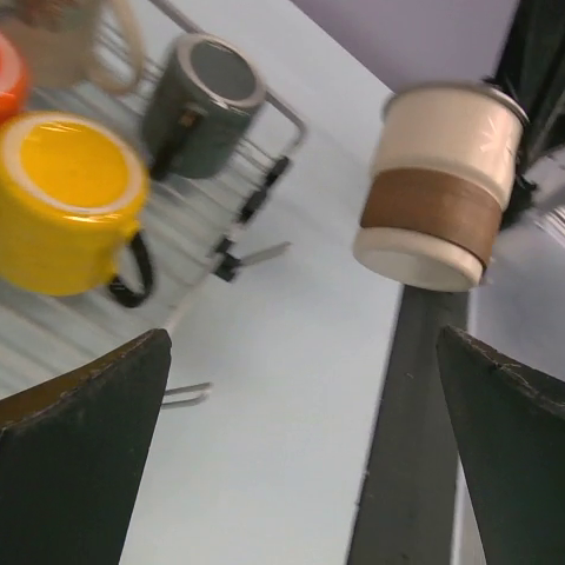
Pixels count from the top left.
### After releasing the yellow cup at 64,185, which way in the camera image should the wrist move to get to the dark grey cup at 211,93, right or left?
Right

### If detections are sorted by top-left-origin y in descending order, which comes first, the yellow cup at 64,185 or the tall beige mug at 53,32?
The yellow cup

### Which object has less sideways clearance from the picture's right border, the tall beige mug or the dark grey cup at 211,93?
The dark grey cup

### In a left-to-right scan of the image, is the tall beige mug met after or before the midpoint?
Before

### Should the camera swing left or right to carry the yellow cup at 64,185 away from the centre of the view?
Right

